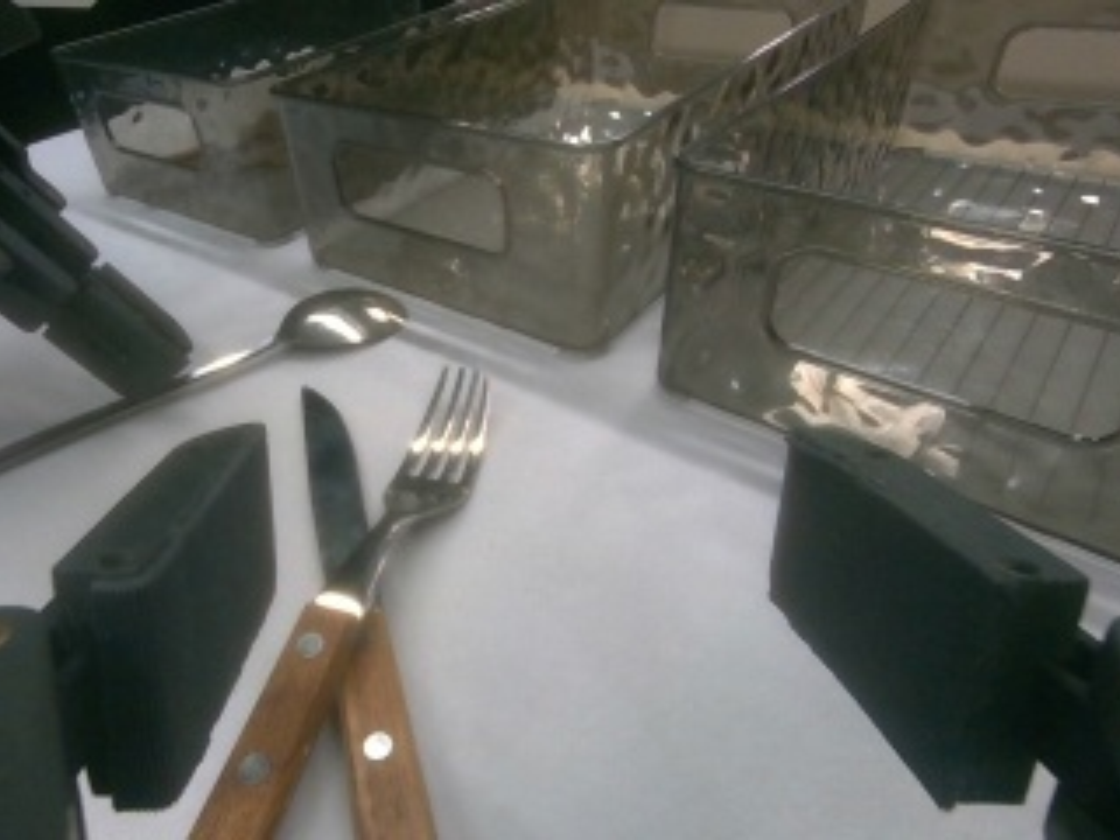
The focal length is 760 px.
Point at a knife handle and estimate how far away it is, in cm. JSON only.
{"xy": [390, 796], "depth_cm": 14.4}
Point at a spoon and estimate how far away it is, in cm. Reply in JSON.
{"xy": [344, 320], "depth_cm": 30.1}
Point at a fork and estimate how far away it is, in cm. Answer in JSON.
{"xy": [425, 495], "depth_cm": 22.2}
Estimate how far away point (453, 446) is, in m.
0.243
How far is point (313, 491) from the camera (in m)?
0.225
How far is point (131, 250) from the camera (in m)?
0.374
